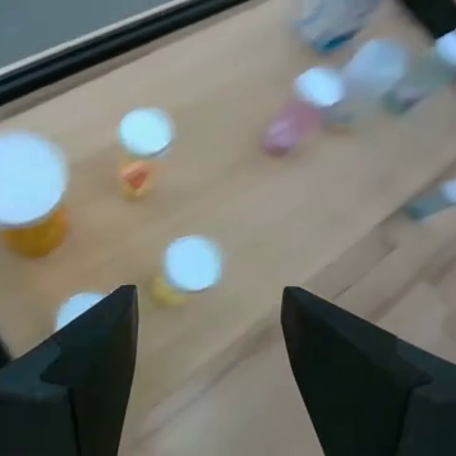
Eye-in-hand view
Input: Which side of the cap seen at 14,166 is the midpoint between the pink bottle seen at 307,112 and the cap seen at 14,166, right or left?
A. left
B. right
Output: B. right
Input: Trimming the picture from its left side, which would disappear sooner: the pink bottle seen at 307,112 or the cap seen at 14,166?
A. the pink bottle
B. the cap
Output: B. the cap
